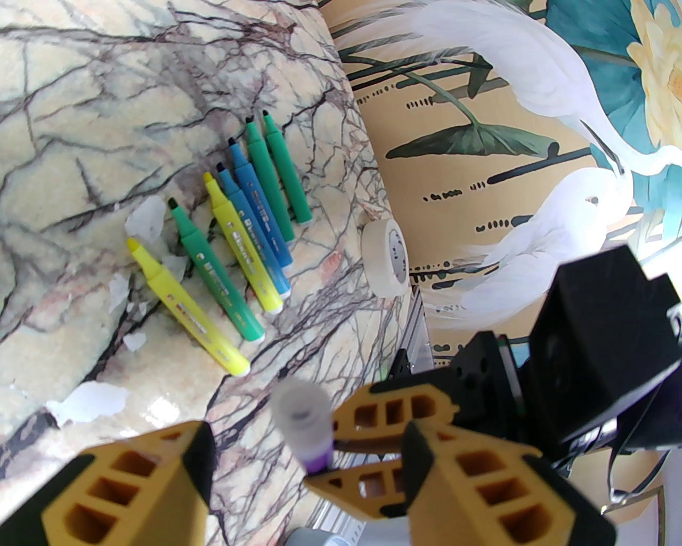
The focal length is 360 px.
Using screen coordinates where y increases downward, is the dy needed to move a cursor from the pen cap at pixel (299, 404) to the dark green pen at pixel (261, 162) negative or positive? negative
Reading the picture like a line of English text, which of the teal pen at pixel (211, 272) or the tape roll would you reach first? the teal pen
Would the dark green pen at pixel (261, 162) need a longer hook than the tape roll to pull it in to the camera? no
Is the horizontal gap from the teal pen at pixel (211, 272) to the left edge bigger than half the image width? no
If a flash went off at the camera, which object would its light reach first, the dark green pen at pixel (261, 162) or the tape roll? the dark green pen
Calling sorted(objects, key=lambda o: o.y) on pixel coordinates with y pointing down, which is last, the tape roll or the pen cap at pixel (299, 404)? the pen cap
